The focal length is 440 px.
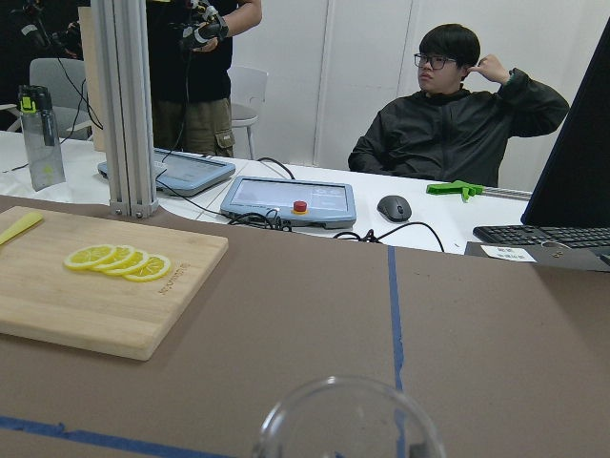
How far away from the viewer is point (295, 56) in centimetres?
242.0

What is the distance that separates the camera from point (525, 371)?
44.5 cm

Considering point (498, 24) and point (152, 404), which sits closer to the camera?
point (152, 404)

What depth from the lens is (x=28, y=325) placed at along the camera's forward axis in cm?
42.0

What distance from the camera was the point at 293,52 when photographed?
2.412m

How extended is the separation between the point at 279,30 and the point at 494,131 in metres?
1.336

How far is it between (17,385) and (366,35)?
2338mm

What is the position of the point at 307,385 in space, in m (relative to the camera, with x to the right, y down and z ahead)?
(0.001, 0.144, 0.403)

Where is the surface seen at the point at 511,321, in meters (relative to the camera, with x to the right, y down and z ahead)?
(0.243, 0.111, 0.522)

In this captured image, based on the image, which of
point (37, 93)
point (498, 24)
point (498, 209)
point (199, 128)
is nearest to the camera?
point (37, 93)

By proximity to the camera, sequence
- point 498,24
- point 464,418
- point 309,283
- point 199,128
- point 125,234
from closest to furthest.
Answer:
point 464,418
point 309,283
point 125,234
point 199,128
point 498,24

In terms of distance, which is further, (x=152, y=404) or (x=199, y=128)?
(x=199, y=128)

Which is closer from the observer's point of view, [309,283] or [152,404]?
[152,404]

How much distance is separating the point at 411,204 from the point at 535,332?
0.649 m

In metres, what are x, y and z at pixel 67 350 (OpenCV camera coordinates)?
(-0.227, 0.117, 0.417)

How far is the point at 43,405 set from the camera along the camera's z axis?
0.359 m

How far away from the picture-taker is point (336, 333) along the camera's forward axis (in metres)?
0.475

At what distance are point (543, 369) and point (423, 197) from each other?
2.558 ft

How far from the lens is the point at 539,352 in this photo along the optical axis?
47.3 centimetres

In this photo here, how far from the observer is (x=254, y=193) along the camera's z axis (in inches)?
41.06

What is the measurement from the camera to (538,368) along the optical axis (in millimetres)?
449

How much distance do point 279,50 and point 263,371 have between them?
2291 mm

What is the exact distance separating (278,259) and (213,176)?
56.9cm
